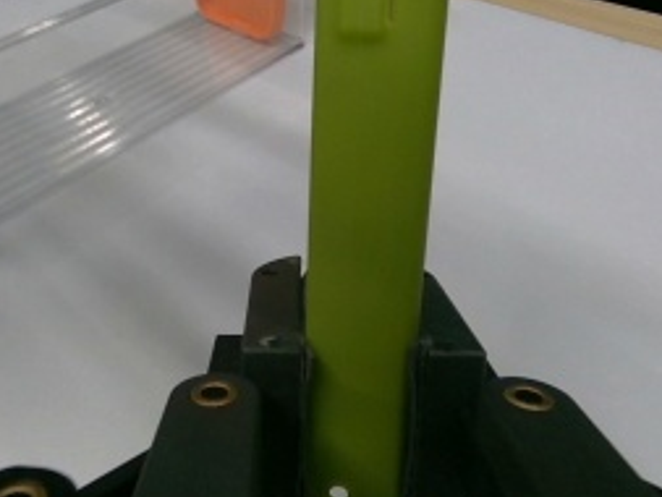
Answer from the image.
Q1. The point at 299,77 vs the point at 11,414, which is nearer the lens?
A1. point at 11,414

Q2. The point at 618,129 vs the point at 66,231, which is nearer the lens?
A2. point at 66,231

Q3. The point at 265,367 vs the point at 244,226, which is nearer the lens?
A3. point at 265,367

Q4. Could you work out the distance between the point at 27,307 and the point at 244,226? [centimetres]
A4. 9.6

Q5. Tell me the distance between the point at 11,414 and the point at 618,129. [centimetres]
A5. 29.9

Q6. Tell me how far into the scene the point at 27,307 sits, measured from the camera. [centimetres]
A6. 22.1

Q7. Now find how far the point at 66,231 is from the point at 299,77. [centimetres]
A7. 16.3

